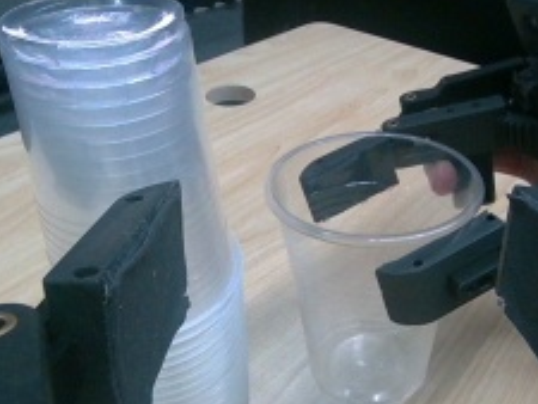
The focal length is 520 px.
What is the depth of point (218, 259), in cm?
18.1
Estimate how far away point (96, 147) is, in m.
0.137
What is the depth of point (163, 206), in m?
0.094
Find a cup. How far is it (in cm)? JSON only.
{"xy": [357, 206], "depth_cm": 21.1}
